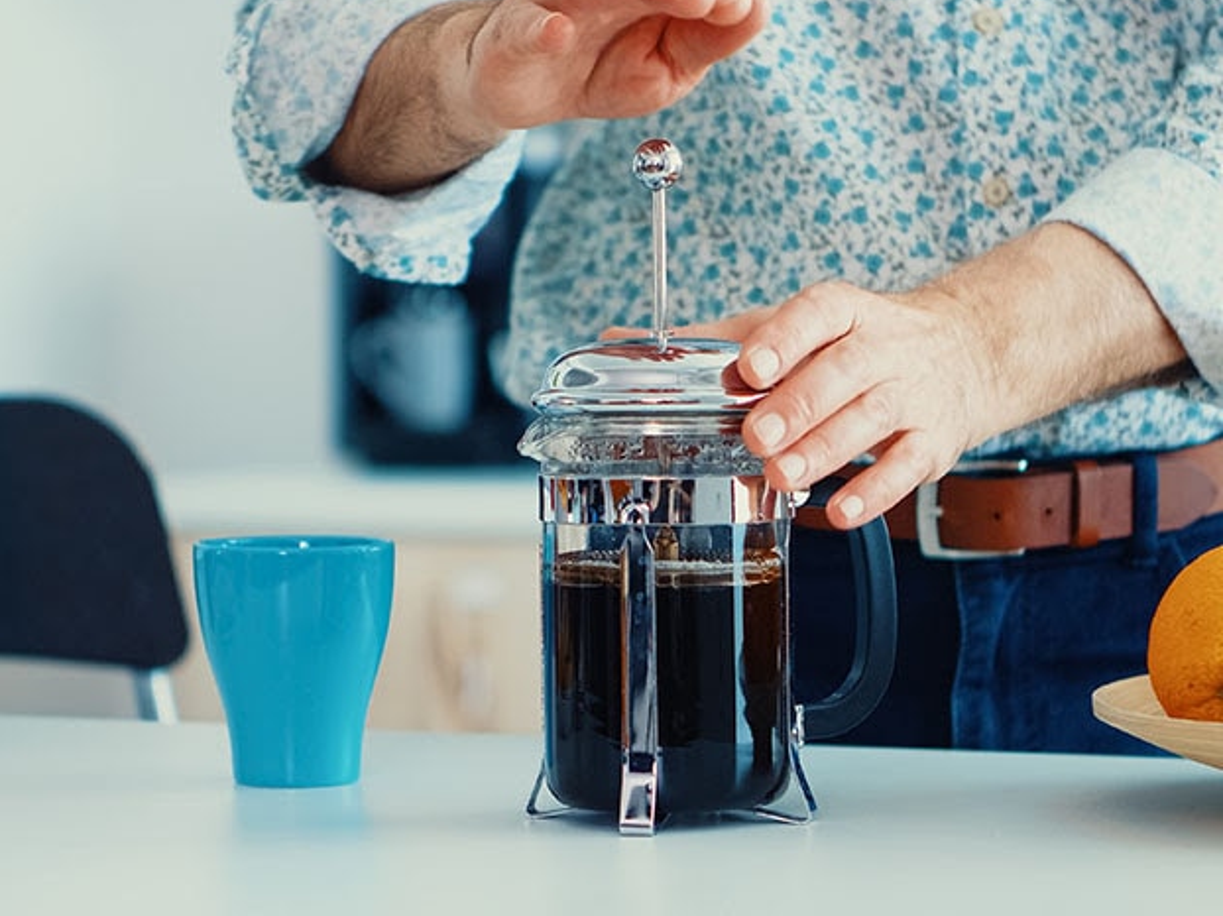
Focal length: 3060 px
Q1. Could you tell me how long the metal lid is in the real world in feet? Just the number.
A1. 0.3

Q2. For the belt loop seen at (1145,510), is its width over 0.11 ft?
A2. Nope

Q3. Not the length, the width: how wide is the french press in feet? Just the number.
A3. 0.5

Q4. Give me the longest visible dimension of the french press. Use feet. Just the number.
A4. 0.9

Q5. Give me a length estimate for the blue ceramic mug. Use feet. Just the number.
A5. 0.4

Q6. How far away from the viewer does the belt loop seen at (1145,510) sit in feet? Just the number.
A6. 5.6

